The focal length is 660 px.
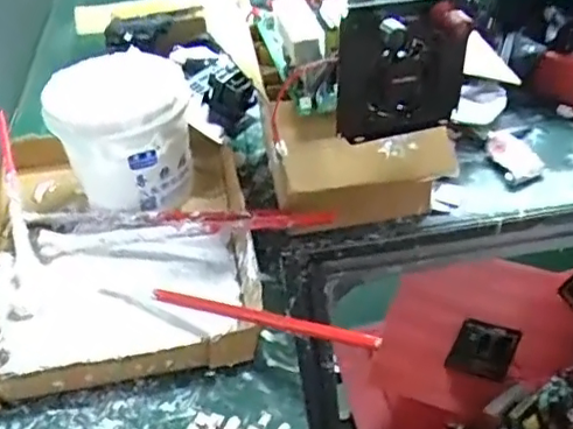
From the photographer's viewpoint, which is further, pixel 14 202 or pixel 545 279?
pixel 545 279

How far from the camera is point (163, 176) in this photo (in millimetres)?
628

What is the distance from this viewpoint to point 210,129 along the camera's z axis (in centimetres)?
71.7

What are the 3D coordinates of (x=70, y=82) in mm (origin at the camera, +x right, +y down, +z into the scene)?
(-193, -118, 608)

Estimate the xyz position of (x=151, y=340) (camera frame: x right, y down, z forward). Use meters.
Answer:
(-0.109, 0.103, 0.538)

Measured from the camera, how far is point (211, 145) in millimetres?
700

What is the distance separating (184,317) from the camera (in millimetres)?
543

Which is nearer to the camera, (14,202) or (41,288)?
(41,288)

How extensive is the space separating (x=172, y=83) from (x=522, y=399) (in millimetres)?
655

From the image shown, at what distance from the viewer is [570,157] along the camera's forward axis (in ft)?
2.165

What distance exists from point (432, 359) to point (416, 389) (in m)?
0.056

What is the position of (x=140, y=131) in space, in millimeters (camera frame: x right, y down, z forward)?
(-125, -72, 581)

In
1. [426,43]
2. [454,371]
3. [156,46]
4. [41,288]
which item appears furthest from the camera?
[454,371]

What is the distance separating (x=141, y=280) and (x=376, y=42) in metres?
0.291

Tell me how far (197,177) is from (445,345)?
0.521m

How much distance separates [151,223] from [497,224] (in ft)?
1.059

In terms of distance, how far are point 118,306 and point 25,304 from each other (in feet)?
0.255

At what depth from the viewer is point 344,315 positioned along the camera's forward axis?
1.101 meters

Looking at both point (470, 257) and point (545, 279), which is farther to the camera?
point (545, 279)

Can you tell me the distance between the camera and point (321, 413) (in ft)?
3.522

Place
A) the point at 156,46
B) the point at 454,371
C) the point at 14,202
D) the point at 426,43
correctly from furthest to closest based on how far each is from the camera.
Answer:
the point at 454,371, the point at 156,46, the point at 14,202, the point at 426,43

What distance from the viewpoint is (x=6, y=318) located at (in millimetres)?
560

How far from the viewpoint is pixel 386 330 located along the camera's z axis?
1062mm
